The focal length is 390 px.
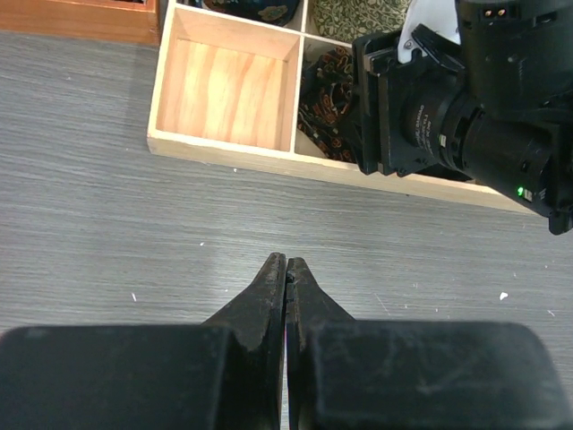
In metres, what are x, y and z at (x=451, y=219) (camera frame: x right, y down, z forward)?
(0.171, 0.004, 0.398)

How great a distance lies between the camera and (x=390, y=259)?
376mm

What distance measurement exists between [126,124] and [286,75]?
0.149 metres

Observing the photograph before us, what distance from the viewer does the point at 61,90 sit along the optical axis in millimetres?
324

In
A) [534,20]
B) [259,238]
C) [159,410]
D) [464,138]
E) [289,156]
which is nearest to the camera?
[159,410]

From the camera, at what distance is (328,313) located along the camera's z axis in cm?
8.8

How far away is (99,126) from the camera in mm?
327

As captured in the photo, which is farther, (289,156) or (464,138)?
(289,156)

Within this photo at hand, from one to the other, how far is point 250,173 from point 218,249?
0.074 metres

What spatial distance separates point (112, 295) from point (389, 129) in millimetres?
248

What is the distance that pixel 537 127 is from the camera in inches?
6.53

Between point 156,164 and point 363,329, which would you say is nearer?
point 363,329

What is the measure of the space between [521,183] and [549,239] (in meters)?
0.310

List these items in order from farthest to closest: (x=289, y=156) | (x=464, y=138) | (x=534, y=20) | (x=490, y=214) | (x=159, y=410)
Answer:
1. (x=490, y=214)
2. (x=289, y=156)
3. (x=464, y=138)
4. (x=534, y=20)
5. (x=159, y=410)

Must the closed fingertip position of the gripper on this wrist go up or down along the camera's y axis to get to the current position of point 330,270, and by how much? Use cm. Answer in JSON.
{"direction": "down", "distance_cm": 3.2}

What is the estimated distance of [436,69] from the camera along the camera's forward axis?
0.772ft

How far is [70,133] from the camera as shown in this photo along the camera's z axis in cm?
32.0

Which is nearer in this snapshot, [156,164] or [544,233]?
[156,164]

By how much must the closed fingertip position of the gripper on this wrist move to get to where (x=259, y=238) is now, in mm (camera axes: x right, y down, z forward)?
(-24, 2, 198)

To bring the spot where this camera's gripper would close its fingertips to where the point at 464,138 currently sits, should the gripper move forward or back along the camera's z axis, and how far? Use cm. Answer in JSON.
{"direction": "forward", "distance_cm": 5.8}

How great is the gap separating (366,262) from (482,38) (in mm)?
248

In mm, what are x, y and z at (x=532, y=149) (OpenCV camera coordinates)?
(110, -29, 170)

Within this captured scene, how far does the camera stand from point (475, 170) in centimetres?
20.4

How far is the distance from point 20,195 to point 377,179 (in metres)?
0.300

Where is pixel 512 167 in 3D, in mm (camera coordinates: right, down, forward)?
(106, -22, 180)

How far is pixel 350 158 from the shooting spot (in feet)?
1.104

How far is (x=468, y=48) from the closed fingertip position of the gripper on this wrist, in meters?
0.116
